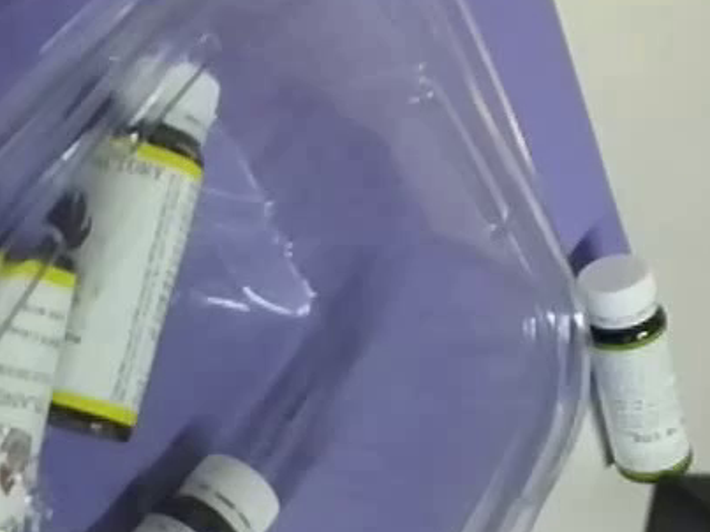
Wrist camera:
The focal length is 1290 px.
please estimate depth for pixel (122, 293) About 25.8 centimeters
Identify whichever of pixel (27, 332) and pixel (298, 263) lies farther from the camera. Pixel (298, 263)
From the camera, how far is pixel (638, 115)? About 46.9 centimeters
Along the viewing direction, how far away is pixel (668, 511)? About 16.6 centimeters
